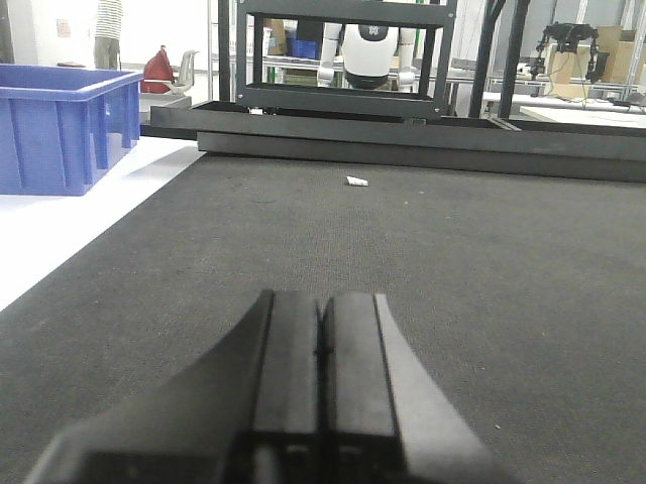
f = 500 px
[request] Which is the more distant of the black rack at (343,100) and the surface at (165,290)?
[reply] I'd go with the black rack at (343,100).
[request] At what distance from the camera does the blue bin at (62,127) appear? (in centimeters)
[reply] Approximately 73.9 centimeters.
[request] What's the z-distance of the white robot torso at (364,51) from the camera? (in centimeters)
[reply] Around 241.9 centimeters.
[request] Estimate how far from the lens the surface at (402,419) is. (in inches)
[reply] Somewhere near 3.0 inches.
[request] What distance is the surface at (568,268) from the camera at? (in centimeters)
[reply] About 54.0 centimeters.
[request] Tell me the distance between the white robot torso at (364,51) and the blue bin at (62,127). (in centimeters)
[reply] Around 191.7 centimeters, point to point.
